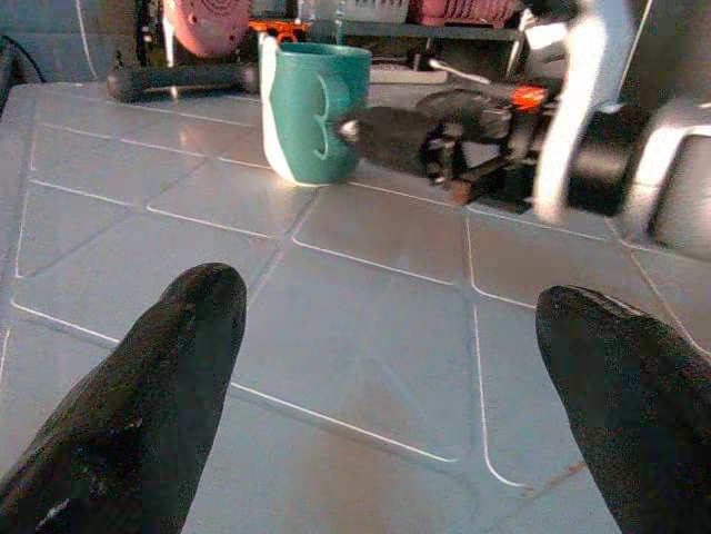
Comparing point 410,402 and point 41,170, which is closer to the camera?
point 410,402

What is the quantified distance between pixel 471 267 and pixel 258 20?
1.822ft

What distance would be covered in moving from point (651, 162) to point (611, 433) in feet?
0.474

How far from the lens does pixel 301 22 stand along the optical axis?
65.7 centimetres

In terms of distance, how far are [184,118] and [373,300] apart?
14.51 inches

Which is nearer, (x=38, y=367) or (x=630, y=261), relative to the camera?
(x=38, y=367)

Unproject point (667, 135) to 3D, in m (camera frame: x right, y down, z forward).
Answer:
(0.118, -0.050, 0.175)

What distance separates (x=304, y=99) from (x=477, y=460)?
9.75 inches

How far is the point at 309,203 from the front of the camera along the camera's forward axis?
0.322m

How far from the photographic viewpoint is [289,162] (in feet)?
1.125

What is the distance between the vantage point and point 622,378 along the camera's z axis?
73mm

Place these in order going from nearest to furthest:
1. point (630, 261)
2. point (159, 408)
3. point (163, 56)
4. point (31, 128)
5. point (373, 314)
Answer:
point (159, 408) < point (373, 314) < point (630, 261) < point (31, 128) < point (163, 56)

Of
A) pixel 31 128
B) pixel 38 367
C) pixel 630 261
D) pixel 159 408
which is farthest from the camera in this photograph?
pixel 31 128

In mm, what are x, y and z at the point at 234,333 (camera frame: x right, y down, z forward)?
(-27, 14, 95)

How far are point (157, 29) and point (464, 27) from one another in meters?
0.568

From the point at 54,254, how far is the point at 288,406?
0.167 metres

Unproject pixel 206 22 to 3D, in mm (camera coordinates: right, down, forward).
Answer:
(-210, -327, 611)

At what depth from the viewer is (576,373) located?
85mm

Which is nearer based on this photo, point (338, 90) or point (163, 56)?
point (338, 90)

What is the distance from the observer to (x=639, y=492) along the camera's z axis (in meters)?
0.068

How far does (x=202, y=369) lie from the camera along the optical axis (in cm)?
7.6

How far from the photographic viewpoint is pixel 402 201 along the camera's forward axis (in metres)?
0.336

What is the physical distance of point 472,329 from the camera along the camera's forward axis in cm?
21.6
